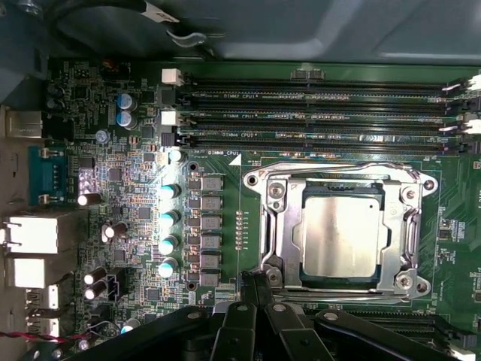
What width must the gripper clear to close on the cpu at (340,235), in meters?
0.040m
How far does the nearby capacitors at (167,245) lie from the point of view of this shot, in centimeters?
15.8cm.
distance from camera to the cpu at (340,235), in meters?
That's 0.155m.
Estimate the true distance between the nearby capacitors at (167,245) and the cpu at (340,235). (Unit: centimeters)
That's roughly 9.1cm.
